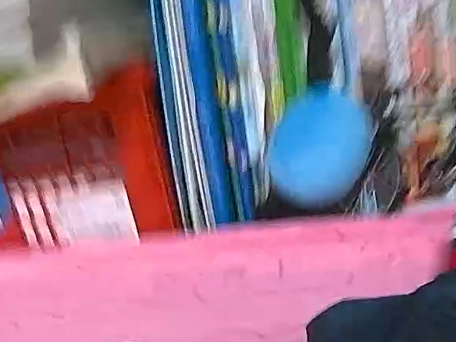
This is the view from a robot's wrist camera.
If a hook dragged the blue ball horizontally until it lined up with the picture's centre, would it move right or left? -> left
Looking at a transparency of this image from its reverse side, is the blue ball to the left or right? -> left
Where would the red crate at (x=16, y=186) land, bottom or top, once the image is given a quarter-turn clockwise? -> top
